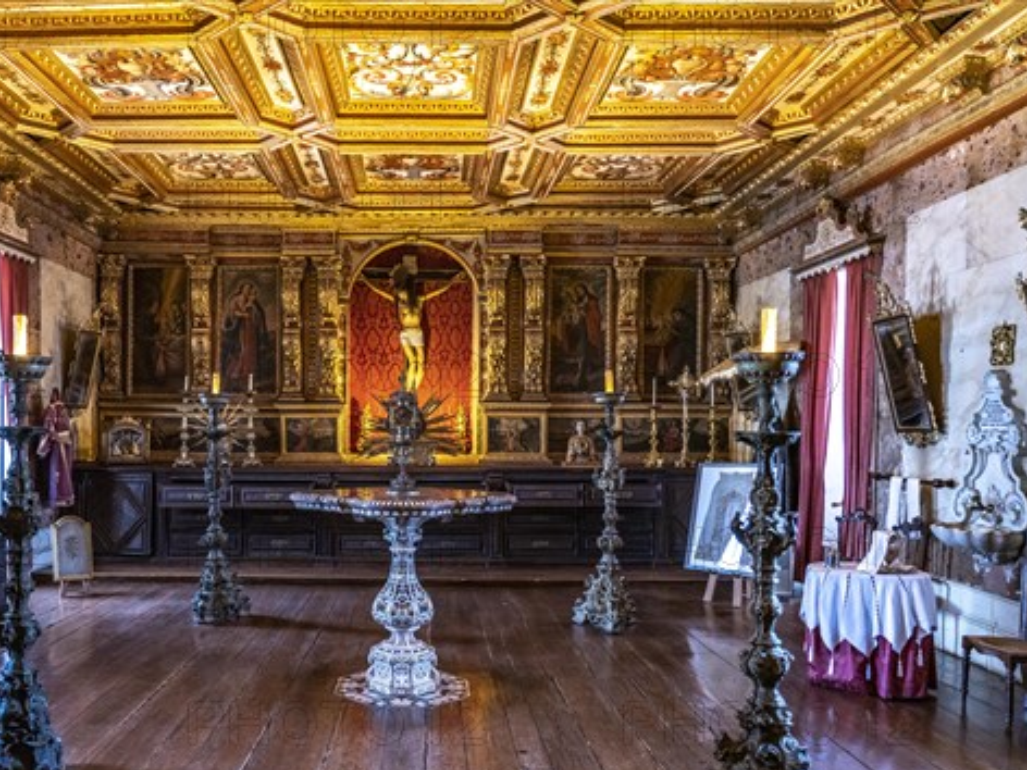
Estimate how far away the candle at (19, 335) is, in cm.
424.6
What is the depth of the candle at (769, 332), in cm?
383.2
